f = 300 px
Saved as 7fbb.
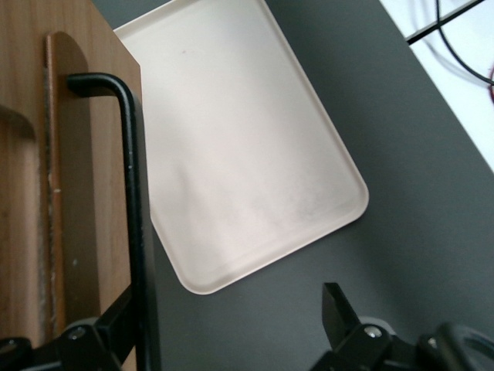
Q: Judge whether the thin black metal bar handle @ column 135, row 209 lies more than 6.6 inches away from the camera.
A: No.
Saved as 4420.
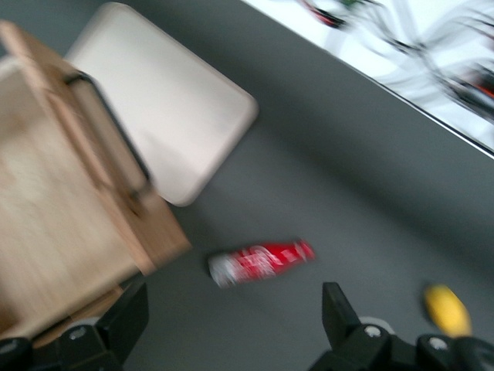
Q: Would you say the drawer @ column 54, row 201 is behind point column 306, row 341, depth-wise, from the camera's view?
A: No.
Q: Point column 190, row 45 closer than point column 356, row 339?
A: No.
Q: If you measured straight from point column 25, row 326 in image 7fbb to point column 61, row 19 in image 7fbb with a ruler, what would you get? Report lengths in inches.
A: Around 5.6 inches.
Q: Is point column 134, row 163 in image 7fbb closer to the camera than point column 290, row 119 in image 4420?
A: Yes.
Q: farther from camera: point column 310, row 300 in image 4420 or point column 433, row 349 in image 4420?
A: Point column 310, row 300 in image 4420.
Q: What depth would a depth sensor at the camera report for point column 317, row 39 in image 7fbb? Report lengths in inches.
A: Around 16.0 inches.
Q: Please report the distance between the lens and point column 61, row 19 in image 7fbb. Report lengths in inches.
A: Around 5.9 inches.
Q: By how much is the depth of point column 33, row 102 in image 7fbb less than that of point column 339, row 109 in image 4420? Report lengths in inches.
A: 18.3 inches.
